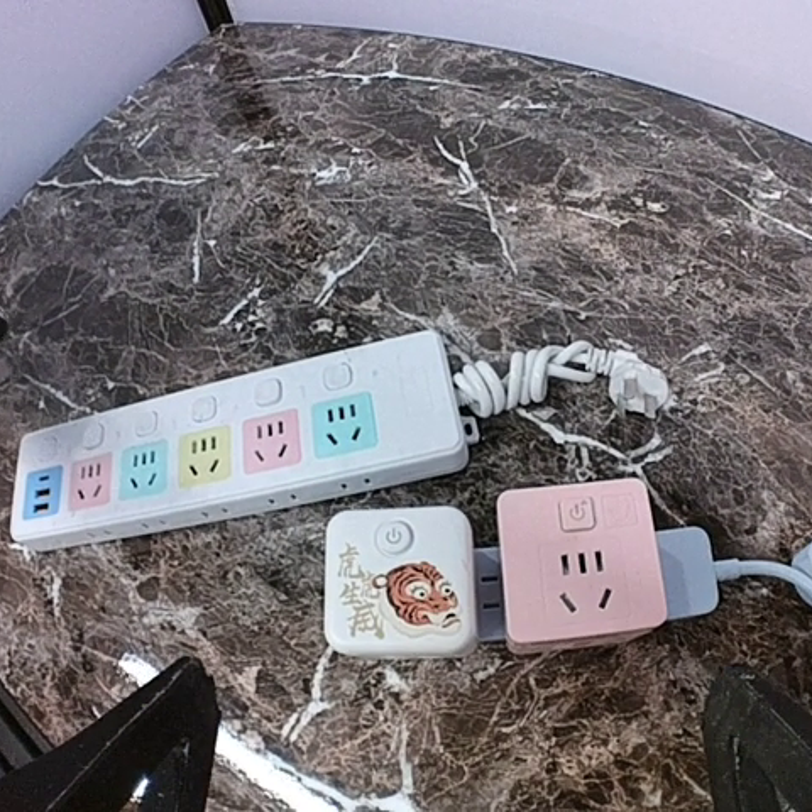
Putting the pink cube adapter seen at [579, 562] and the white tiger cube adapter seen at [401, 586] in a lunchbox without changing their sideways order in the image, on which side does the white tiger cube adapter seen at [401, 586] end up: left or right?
Left
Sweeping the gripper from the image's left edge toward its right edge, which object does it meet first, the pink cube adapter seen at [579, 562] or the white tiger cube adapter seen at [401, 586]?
The white tiger cube adapter
